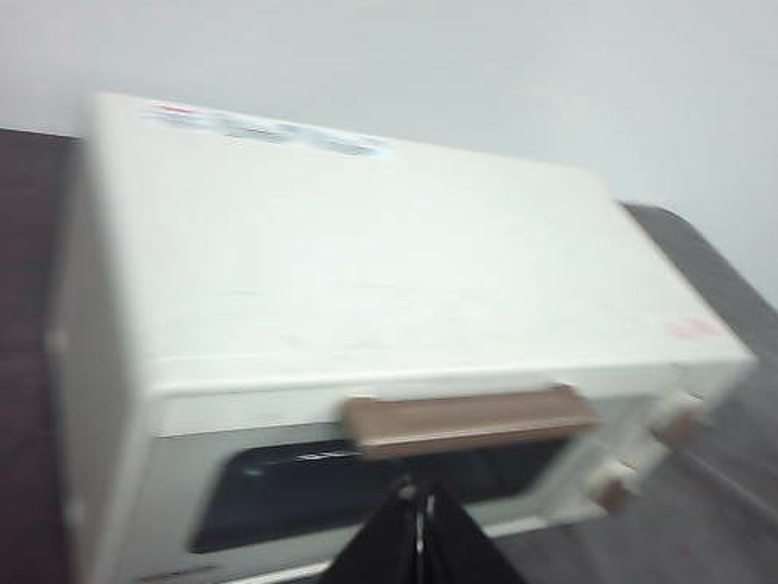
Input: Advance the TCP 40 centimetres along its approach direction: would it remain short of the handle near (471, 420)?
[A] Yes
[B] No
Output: B
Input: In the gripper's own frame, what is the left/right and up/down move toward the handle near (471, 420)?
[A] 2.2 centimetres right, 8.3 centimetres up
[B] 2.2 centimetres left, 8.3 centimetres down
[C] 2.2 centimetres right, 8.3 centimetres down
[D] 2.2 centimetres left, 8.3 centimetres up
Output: C
